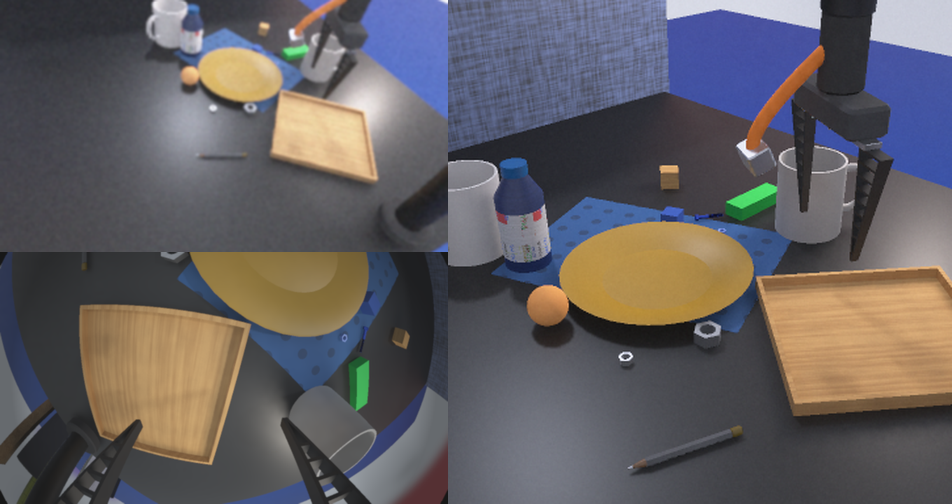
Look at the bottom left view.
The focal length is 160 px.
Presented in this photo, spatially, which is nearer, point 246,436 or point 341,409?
point 341,409

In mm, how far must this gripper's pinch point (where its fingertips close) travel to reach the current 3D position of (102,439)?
279

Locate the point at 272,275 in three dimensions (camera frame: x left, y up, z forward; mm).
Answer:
(-50, 104, 129)

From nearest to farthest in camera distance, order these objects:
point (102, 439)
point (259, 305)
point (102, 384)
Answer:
point (259, 305) < point (102, 384) < point (102, 439)

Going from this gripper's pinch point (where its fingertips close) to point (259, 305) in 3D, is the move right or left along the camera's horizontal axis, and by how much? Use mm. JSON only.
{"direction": "right", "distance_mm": 44}

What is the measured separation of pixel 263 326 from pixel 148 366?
133mm

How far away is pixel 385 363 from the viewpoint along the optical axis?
0.177m

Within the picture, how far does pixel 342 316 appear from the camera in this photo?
0.133 metres

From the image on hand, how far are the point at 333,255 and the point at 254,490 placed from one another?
1.541 ft

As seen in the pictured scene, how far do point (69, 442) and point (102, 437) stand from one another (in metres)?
0.074

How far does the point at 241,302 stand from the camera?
0.428ft

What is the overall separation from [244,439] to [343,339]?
20.0cm

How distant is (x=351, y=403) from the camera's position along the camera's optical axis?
7.89 inches

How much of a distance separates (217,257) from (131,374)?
163 millimetres

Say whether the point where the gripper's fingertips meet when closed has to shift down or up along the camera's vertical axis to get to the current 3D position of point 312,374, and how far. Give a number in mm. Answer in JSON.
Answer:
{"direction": "up", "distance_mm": 38}

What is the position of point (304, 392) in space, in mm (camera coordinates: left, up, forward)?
(-109, -21, 193)

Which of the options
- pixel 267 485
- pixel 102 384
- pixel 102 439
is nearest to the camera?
pixel 102 384

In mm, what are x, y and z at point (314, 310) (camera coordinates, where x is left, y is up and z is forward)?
(-97, 72, 137)

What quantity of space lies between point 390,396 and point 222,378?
15.71 inches

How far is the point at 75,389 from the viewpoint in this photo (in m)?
0.180

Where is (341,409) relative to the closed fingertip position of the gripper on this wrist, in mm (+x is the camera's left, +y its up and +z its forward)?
(-141, -1, 28)

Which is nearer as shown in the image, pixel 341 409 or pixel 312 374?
pixel 341 409

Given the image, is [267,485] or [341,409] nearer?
[341,409]

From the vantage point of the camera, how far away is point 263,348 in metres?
0.166

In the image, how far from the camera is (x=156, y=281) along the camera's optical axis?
0.432 feet

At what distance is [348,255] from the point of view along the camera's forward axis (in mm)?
104

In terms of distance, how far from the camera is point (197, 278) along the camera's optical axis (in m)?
0.133
